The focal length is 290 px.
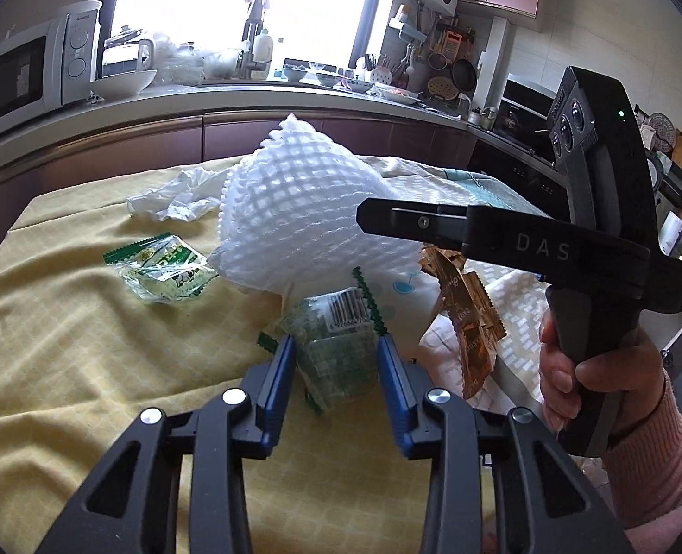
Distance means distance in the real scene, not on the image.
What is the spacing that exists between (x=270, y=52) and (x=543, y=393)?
130.5cm

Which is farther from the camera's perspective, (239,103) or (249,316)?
(239,103)

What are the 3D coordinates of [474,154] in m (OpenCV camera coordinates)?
(0.756, -0.686, 1.374)

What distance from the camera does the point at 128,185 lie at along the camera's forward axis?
26.0cm

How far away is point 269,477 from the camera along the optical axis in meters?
0.103

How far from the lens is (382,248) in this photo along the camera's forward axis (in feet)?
0.494

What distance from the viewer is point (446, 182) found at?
0.474 metres

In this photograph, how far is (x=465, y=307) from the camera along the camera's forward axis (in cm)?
14.4

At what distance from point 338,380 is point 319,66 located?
143.5cm

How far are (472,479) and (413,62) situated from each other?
6.531 feet

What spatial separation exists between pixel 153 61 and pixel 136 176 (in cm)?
73.9

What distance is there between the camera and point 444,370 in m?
0.171

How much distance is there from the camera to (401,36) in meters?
1.184

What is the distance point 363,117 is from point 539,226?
872 millimetres

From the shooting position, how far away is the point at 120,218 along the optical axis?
0.695 ft

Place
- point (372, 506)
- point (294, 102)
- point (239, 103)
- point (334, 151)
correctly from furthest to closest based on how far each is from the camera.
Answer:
point (294, 102) → point (239, 103) → point (334, 151) → point (372, 506)

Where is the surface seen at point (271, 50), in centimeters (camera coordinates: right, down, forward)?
(-28.1, -93.4, 87.6)

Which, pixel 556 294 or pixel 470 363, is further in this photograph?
pixel 470 363

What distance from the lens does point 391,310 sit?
0.143 metres

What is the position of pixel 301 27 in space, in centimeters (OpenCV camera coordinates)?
(-19.1, -126.6, 102.5)

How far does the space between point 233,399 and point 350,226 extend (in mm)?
103

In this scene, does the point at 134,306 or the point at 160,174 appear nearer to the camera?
the point at 134,306

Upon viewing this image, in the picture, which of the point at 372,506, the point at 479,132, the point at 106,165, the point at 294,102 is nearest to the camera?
the point at 372,506
